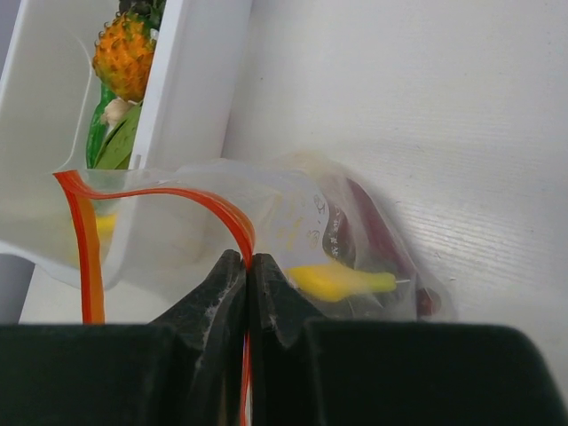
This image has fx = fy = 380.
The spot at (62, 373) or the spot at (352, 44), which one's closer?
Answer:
The spot at (62, 373)
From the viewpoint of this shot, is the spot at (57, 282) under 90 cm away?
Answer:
Yes
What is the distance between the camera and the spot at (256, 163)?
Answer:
44.3 cm
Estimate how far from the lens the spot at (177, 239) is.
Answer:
41.9 cm
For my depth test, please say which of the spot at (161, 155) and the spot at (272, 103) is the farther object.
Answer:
The spot at (272, 103)
